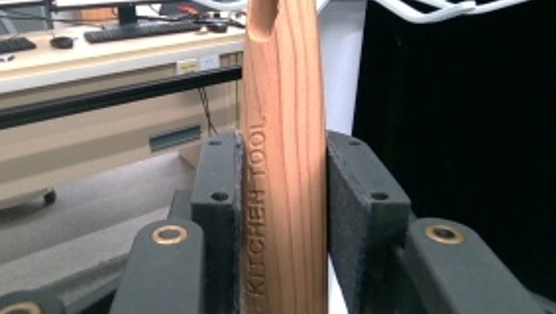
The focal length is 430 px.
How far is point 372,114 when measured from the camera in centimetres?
149.1

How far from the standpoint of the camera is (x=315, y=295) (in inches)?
3.71

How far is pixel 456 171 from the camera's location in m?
1.32

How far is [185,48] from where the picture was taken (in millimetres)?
1433

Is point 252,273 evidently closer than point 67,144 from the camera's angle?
Yes

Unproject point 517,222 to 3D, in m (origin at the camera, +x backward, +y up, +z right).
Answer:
(-1.238, -0.179, 0.652)

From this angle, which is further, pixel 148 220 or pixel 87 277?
pixel 148 220

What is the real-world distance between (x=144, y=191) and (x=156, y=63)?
0.73 meters

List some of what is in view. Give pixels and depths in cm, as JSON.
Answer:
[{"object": "wooden kitchen tool handle", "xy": [281, 152], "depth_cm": 9.2}]

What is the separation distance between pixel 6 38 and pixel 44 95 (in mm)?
422

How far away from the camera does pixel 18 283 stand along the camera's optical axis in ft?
4.51

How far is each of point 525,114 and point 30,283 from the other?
61.98 inches

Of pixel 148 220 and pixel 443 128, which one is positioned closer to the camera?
pixel 443 128

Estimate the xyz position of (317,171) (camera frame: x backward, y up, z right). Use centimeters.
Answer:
(-9.4, -0.3, 0.8)

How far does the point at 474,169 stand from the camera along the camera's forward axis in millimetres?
1279

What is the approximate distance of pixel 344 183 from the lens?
0.09 m

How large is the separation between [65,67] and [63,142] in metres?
0.25

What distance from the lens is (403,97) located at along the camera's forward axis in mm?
1379
